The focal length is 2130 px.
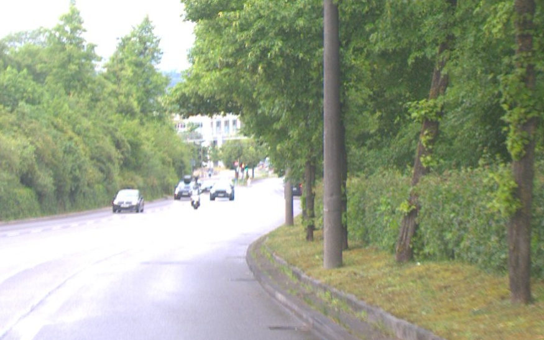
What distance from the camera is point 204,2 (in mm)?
38853

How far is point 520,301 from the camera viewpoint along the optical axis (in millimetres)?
21469

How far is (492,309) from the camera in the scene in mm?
21330

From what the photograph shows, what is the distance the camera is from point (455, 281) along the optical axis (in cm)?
2617

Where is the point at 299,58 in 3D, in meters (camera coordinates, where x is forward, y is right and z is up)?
(38.13, 0.49, 1.98)

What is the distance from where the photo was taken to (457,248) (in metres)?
29.4

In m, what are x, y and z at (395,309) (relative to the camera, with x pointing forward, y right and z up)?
(23.76, 1.37, -1.54)

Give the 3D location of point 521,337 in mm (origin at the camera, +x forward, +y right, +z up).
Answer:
(17913, 2089, -1394)

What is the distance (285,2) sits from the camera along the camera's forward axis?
125 feet

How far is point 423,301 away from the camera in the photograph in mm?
23946

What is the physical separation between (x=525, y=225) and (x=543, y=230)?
317 cm

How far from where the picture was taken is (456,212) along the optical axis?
28892 mm

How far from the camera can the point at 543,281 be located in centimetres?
2063
